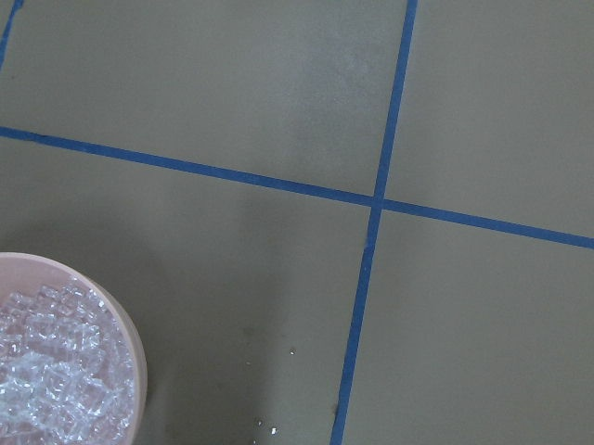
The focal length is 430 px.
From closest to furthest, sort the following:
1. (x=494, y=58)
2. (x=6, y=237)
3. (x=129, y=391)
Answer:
(x=129, y=391), (x=6, y=237), (x=494, y=58)

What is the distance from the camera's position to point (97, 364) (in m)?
0.350

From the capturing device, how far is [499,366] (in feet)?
1.278

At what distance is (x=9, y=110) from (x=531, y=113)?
1.708ft

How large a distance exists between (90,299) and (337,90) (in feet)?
0.980

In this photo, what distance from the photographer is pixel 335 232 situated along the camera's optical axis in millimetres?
408

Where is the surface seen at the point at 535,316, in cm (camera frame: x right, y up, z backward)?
(22.0, -8.9, -39.7)

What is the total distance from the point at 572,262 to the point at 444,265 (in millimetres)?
122

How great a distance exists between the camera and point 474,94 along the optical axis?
0.431 metres

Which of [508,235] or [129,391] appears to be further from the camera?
[508,235]

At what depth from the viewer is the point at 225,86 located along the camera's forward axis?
0.431 meters

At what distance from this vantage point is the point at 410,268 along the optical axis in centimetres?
40.3

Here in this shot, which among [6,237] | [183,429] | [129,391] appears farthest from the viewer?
[6,237]

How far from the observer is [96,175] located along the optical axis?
1.366 ft

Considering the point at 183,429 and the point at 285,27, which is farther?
the point at 285,27

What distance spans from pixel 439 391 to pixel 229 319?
0.658 feet

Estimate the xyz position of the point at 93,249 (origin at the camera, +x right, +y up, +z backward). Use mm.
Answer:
(-193, -27, -405)

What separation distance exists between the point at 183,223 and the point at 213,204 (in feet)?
0.110

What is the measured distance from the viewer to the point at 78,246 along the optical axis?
405 mm

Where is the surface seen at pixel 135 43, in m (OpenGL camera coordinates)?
(-0.166, 0.182, -0.439)

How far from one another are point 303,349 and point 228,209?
0.486 feet

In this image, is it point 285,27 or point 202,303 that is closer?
point 202,303

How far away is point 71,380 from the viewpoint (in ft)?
1.130
